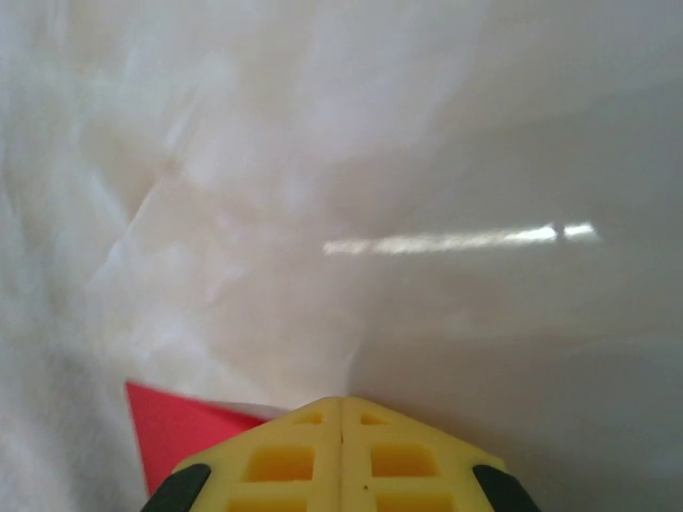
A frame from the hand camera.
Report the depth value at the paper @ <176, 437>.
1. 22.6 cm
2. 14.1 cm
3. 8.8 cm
2

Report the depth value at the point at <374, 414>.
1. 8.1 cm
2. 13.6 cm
1

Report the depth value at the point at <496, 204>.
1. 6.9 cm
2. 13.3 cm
1

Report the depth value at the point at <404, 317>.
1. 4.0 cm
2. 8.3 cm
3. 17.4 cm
2

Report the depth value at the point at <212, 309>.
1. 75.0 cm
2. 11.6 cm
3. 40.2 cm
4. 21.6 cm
2

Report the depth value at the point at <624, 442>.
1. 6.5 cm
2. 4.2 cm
1

